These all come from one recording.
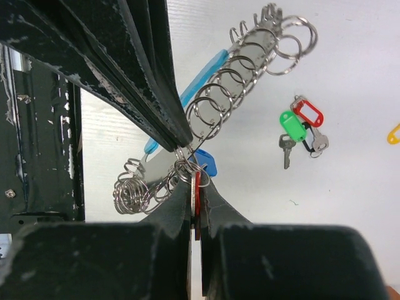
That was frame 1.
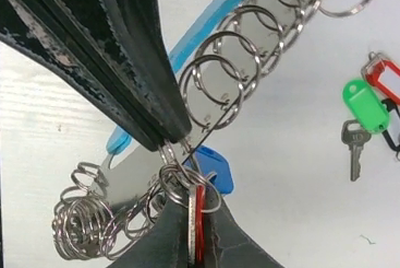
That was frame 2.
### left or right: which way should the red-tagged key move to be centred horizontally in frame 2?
Left

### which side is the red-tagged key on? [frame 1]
Right

